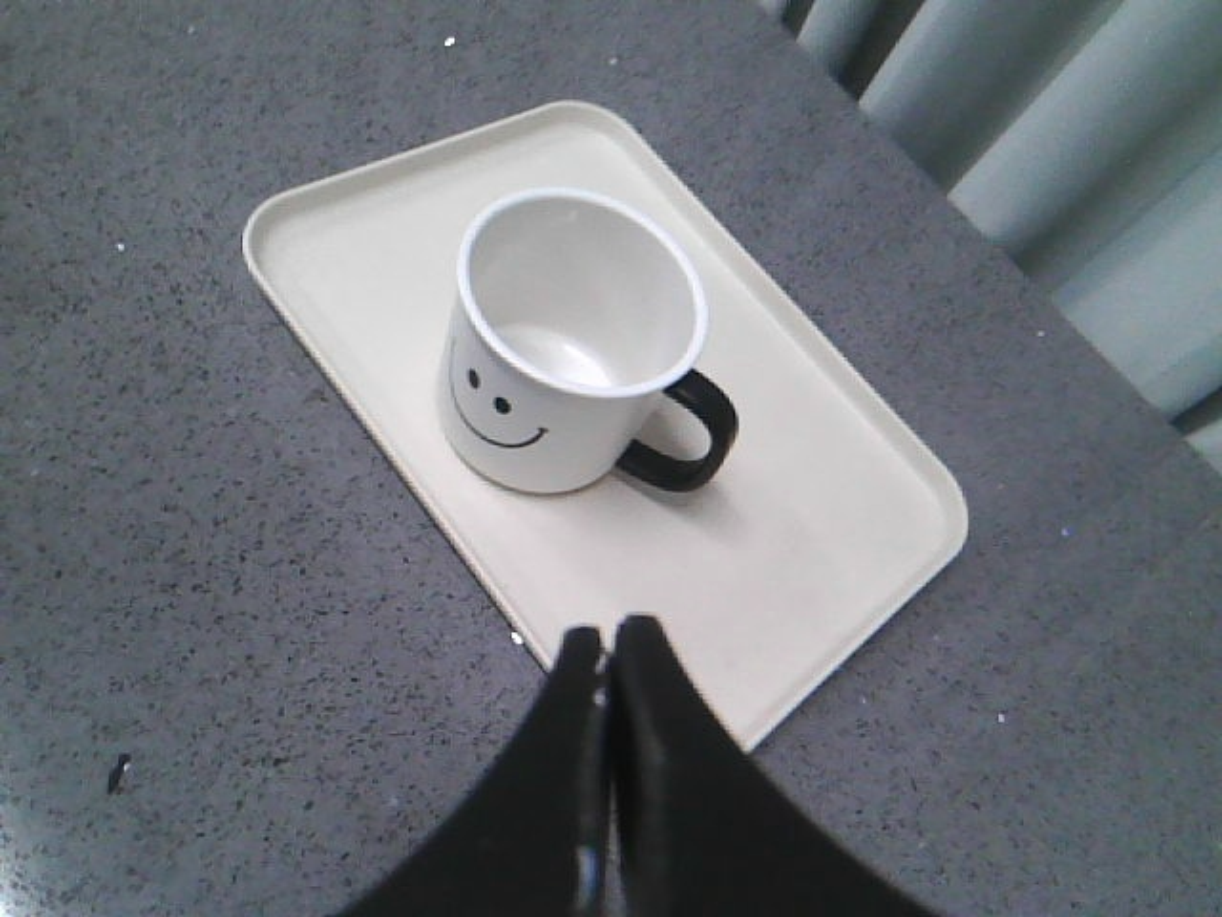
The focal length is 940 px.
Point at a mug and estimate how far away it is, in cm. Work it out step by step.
Location: (579, 323)
Endpoints: (588, 191), (588, 482)
Size in pixels = 482 − 191 = 291 px
Actual size ≈ 11.4 cm
Depth = focal length × actual size ÷ size in pixels = 940 × 11.4 ÷ 291 = 36.8 cm
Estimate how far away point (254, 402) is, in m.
0.380
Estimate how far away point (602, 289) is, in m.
0.385
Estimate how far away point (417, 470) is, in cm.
38.1
